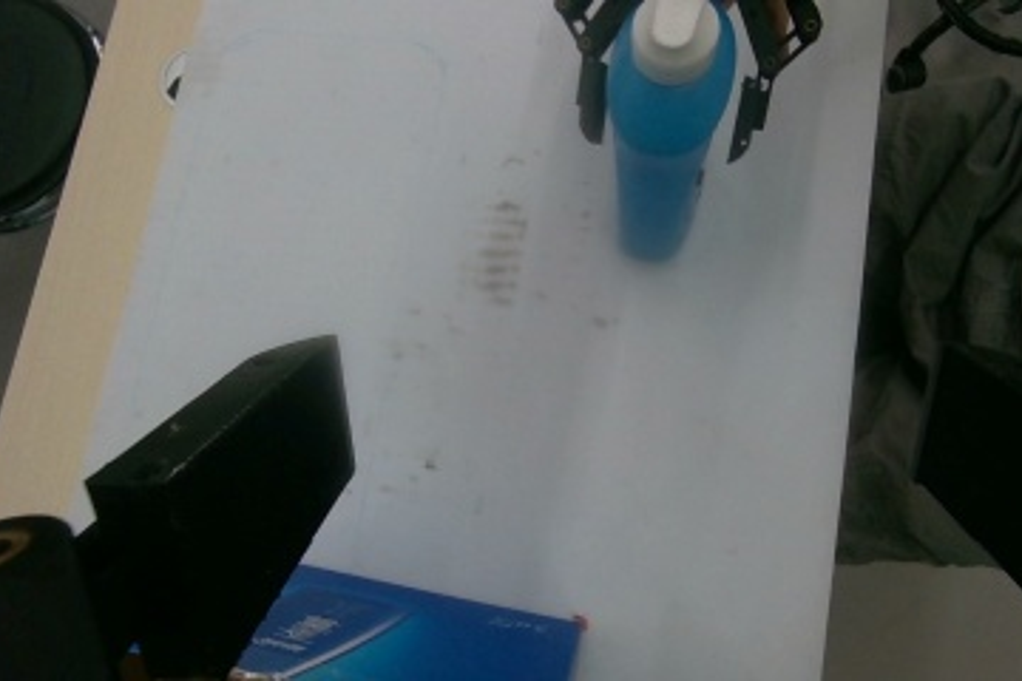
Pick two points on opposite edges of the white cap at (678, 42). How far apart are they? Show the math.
Physical size ≈ 3.0 cm
Edges: (634, 42), (716, 42)
Size in pixels = 716 - 634 = 82 px
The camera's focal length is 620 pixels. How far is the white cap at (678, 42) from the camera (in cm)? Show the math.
Depth = focal length · physical size / size in pixels = 620 · 3.0 / 82 = 22.7 cm
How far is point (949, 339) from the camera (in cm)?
50.3
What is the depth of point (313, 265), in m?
0.432
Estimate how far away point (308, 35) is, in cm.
46.1
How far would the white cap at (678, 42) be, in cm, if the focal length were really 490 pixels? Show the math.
Depth = focal length · physical size / size in pixels = 490 · 3.0 / 82 = 17.9 cm
